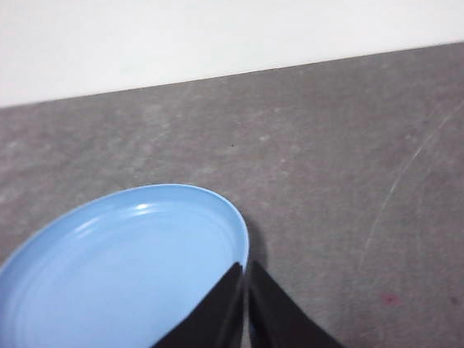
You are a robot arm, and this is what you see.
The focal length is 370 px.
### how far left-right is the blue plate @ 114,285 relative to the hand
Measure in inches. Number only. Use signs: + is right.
-4.0

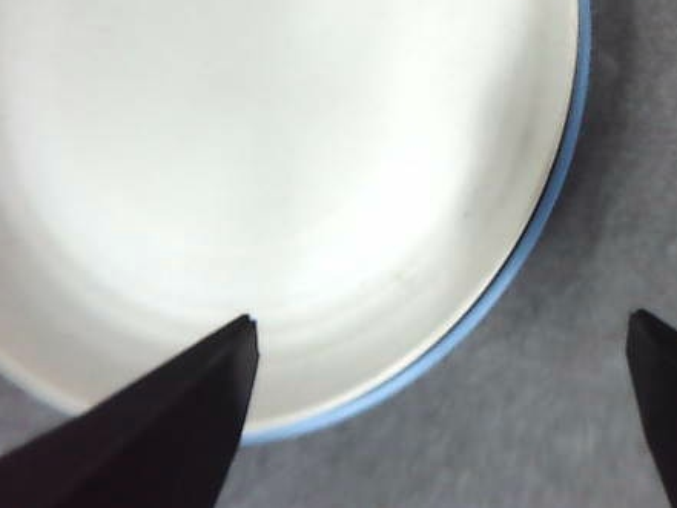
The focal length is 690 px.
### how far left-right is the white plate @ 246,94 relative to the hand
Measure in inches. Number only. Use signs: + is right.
-2.3

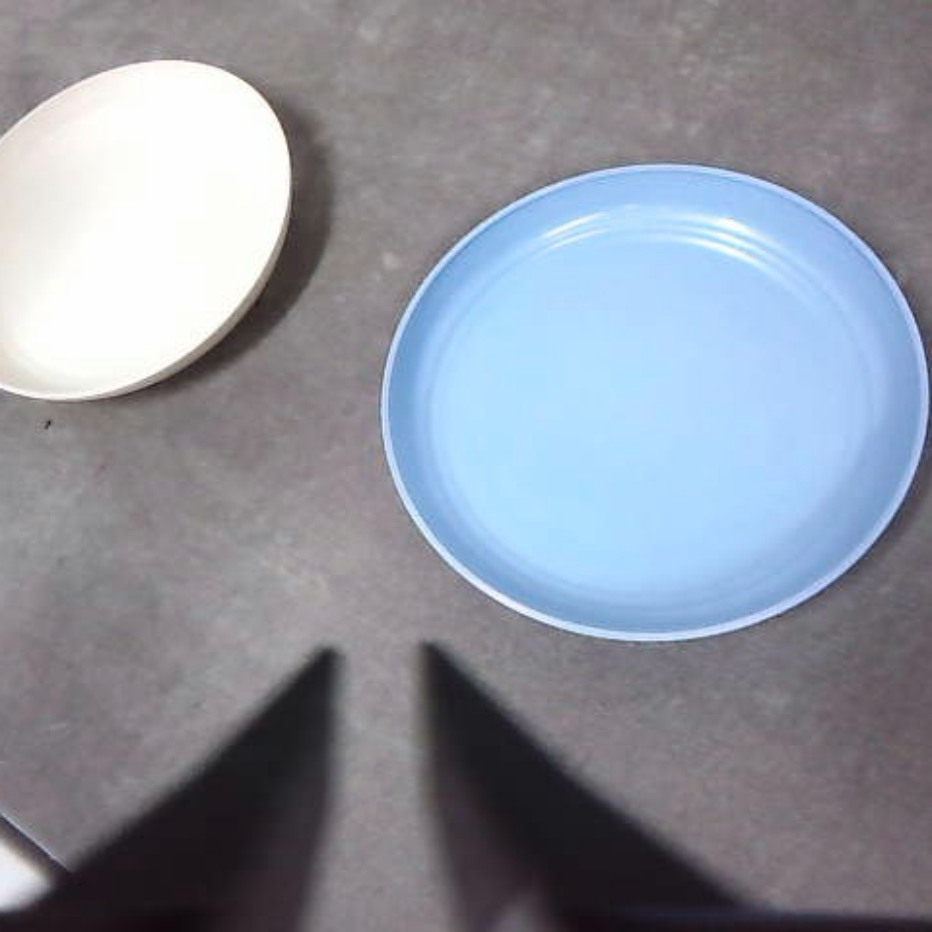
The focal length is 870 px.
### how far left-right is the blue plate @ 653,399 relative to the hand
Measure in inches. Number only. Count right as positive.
4.4

